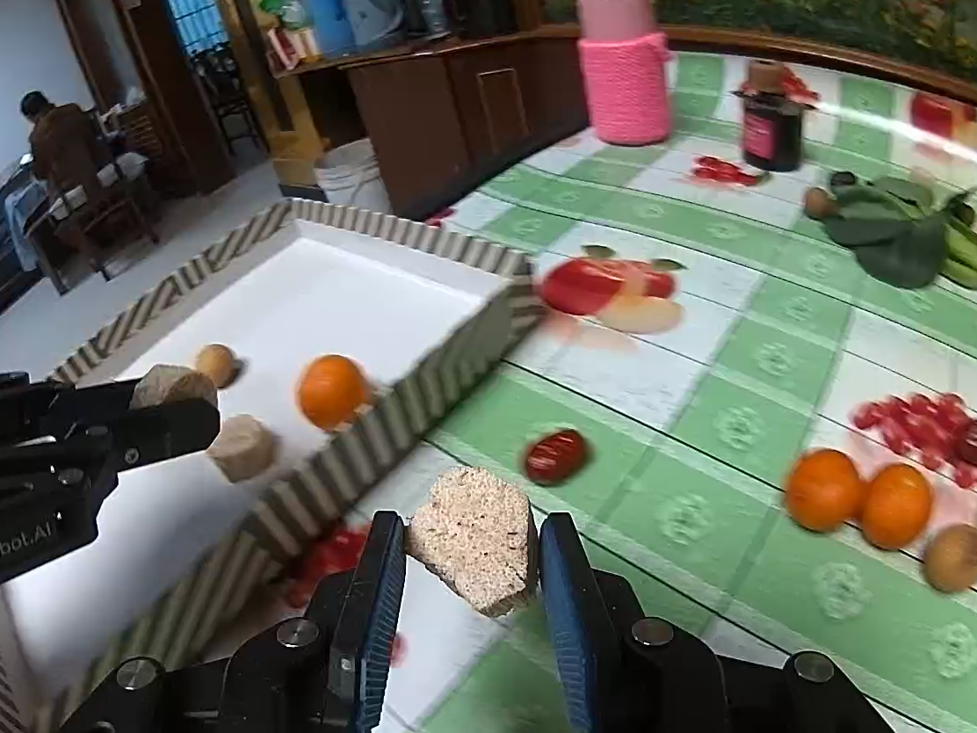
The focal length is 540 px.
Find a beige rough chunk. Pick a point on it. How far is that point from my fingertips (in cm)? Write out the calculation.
Where the fingertips would meet: at (466, 542), depth ≈ 12.9 cm
Beige rough chunk: at (474, 531), depth ≈ 11.6 cm
Forward = object depth - fingertip depth = 11.6 - 12.9 = -1.3 cm
Right of the fingertips ≈ 0.2 cm
Down from the fingertips ≈ -0.7 cm
Distance = √(forward² + right² + down²) = √((-1.3)² + 0.2² + (-0.7)²) = 1.5 cm
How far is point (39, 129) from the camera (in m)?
1.955
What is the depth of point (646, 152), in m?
0.433
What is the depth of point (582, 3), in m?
0.374
